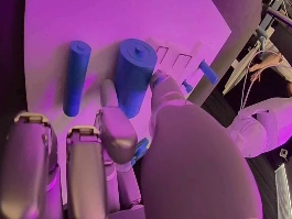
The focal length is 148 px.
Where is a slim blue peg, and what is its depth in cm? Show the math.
Pixel: (77, 76)
Endpoints: (70, 116), (81, 41)
Apparent span = sqrt((81 - 70)^2 + (116 - 41)^2) = 76 px
Actual span ≈ 4.9 cm
Depth = focal length * actual span / apparent span = 148 * 4.9 / 76 = 9.5 cm
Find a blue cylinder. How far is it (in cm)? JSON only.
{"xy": [137, 72], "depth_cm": 11.6}
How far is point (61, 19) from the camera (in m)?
0.071
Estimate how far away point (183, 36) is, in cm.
17.4
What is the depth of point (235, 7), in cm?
22.3
